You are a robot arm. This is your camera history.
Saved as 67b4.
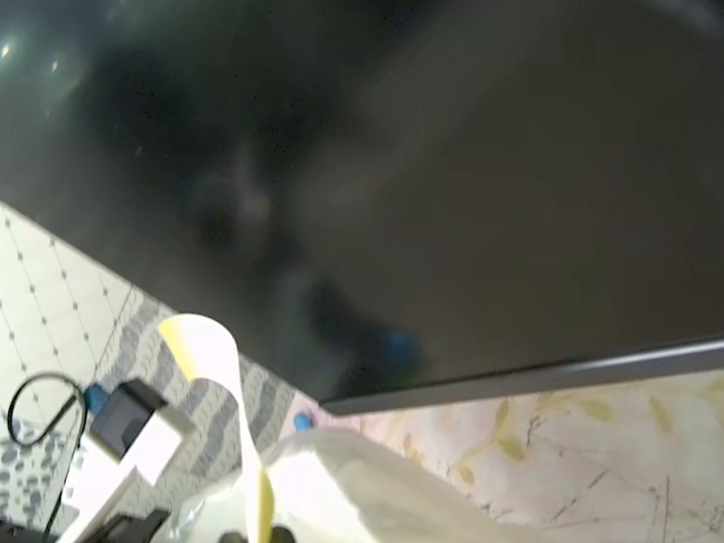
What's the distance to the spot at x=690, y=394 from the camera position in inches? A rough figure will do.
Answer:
17 inches.
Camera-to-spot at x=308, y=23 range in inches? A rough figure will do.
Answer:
Depth: 6 inches.
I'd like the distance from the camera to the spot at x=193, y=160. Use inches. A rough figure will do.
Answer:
It's 9 inches away.
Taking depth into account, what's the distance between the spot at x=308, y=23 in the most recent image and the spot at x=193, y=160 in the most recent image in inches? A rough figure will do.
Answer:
It's about 3 inches.
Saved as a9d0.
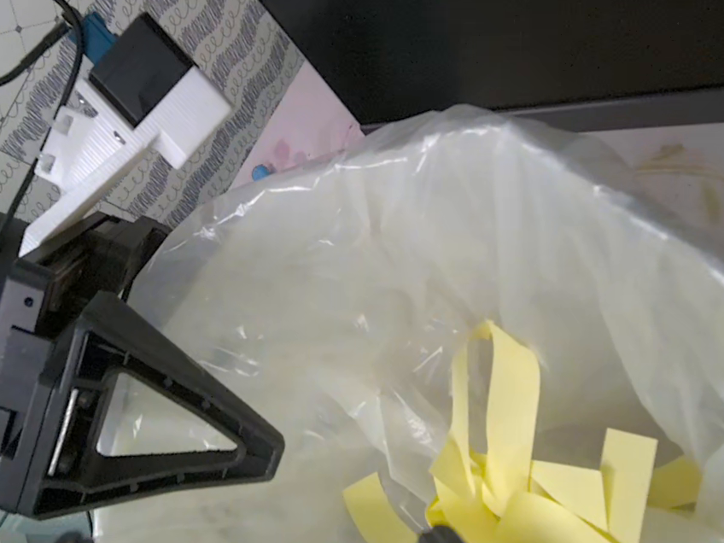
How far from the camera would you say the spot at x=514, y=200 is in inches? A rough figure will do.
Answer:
It's about 7 inches away.
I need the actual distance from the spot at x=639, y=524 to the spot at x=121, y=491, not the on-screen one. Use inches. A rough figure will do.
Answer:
~7 inches
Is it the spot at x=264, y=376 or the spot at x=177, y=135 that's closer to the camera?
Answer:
The spot at x=177, y=135 is in front.
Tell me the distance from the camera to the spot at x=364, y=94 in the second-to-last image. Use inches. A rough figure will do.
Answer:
Its depth is about 7 inches.
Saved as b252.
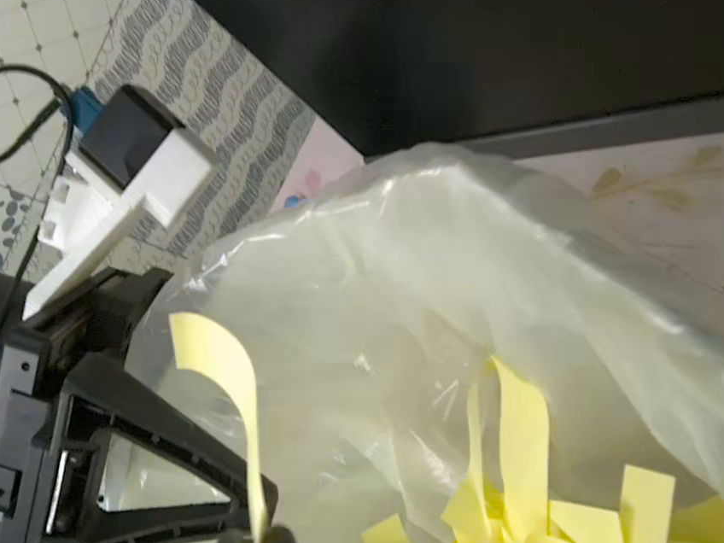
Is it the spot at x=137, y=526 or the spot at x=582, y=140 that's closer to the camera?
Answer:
The spot at x=137, y=526 is closer to the camera.
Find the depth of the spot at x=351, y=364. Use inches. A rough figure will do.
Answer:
Estimated at 10 inches.
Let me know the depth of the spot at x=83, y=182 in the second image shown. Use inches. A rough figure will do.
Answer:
That's 7 inches.
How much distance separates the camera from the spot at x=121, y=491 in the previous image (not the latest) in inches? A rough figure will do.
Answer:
About 7 inches.
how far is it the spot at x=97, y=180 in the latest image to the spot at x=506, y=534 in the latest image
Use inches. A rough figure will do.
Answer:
~8 inches
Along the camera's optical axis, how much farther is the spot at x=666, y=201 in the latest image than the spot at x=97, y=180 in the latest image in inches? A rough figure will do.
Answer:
9 inches farther.
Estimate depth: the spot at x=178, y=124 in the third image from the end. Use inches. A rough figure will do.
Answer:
Close to 8 inches.
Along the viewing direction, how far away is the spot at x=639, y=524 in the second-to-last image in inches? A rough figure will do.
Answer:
Somewhere near 8 inches.
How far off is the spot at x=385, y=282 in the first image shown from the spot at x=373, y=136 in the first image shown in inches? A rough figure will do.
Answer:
About 3 inches.
